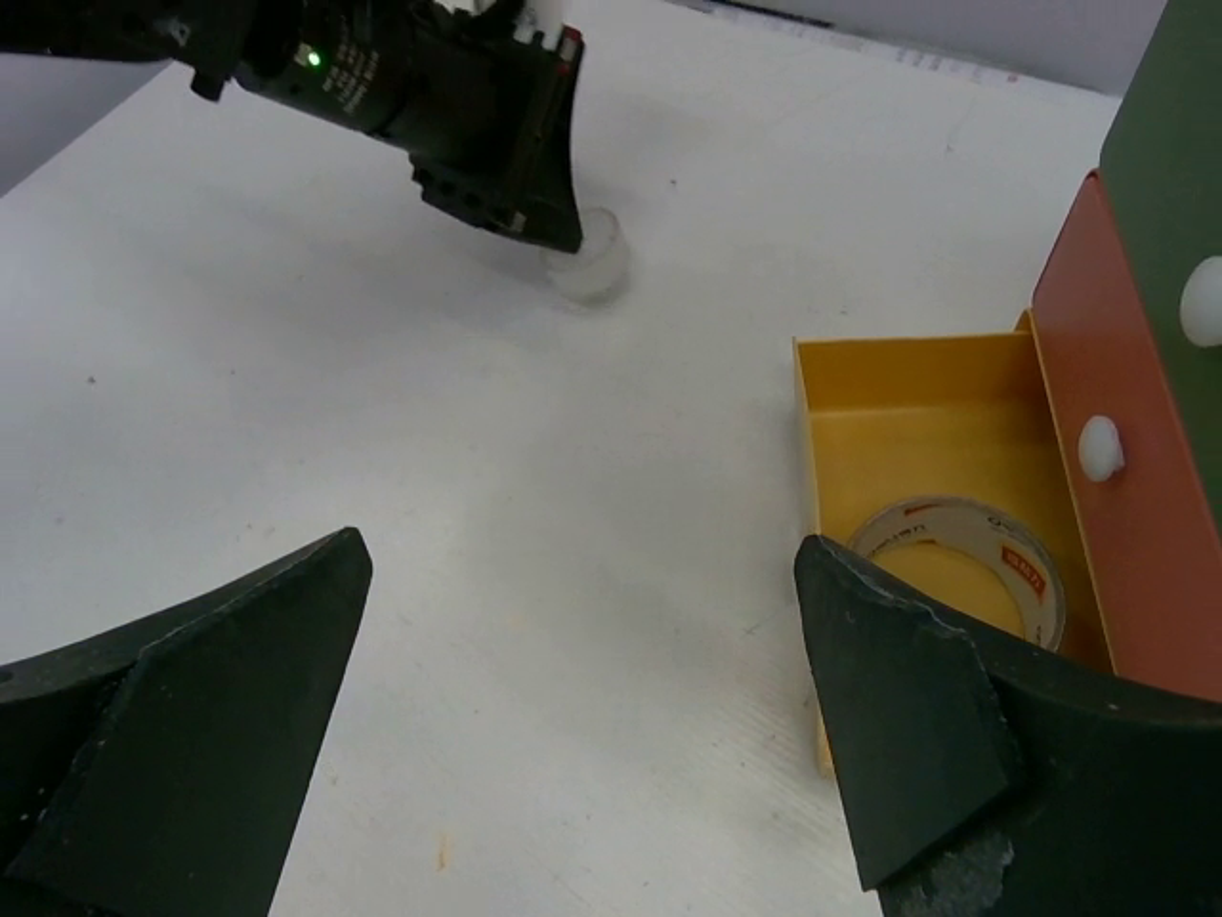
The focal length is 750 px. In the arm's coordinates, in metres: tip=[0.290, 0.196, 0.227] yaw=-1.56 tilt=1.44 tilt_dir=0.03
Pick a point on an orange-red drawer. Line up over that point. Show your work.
Orange-red drawer: at (1148, 524)
Spot straight below the gripper: (677, 754)
Offset right in the picture: about 0.154 m
Offset up in the picture: about 0.038 m
Picture right, in the arm's axes = (cos(yaw), sin(yaw)) = (cos(-1.56), sin(-1.56)) = (0.011, -1.000)
Picture up, in the arm's axes = (-sin(yaw), cos(yaw)) = (1.000, 0.011)
Move = offset right * picture right + offset up * picture up = 0.154 * (0.011, -1.000) + 0.038 * (1.000, 0.011) = (0.040, -0.154) m
Target = tip + move = (0.290, 0.196) + (0.040, -0.154) = (0.330, 0.042) m
Length of the move = sqrt(0.040^2 + (-0.154)^2) = 0.159 m
Lined up before moving (within 0.02 m)? 0.159 >= 0.02, so no
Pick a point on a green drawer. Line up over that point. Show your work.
Green drawer: at (1159, 170)
Spot straight below the gripper: (677, 754)
Offset right in the picture: about 0.160 m
Offset up in the picture: about 0.120 m
Picture right, in the arm's axes = (cos(yaw), sin(yaw)) = (cos(-1.56), sin(-1.56)) = (0.011, -1.000)
Picture up, in the arm's axes = (-sin(yaw), cos(yaw)) = (1.000, 0.011)
Move = offset right * picture right + offset up * picture up = 0.160 * (0.011, -1.000) + 0.120 * (1.000, 0.011) = (0.122, -0.159) m
Target = tip + move = (0.290, 0.196) + (0.122, -0.159) = (0.412, 0.037) m
Length of the move = sqrt(0.122^2 + (-0.159)^2) = 0.200 m
Lined up before moving (within 0.02 m)? 0.200 >= 0.02, so no
